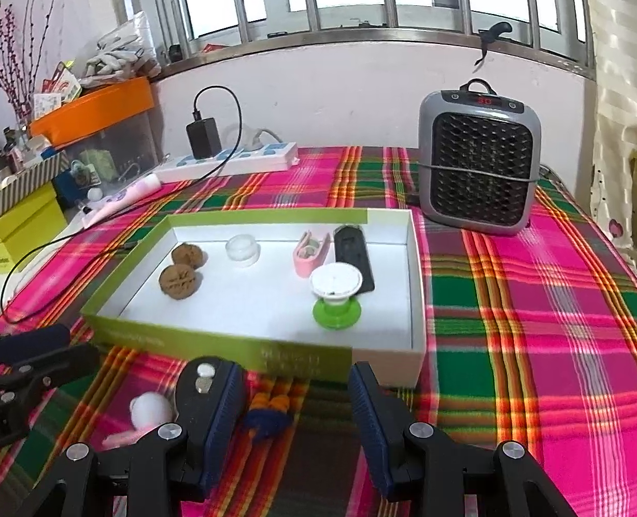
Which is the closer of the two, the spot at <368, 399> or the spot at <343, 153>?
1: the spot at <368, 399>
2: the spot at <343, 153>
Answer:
1
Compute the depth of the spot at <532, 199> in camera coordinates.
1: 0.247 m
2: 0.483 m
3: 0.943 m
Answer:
1
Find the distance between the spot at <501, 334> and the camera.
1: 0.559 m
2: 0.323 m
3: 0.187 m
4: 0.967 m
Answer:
3
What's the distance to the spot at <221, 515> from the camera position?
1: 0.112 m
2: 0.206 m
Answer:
1
